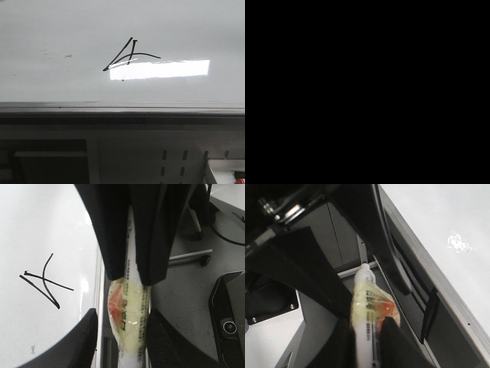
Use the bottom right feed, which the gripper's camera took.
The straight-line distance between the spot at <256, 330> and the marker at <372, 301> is 37.7 cm.
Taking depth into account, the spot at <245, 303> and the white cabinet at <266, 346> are 8.5 cm apart.
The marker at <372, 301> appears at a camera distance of 11.7 cm.
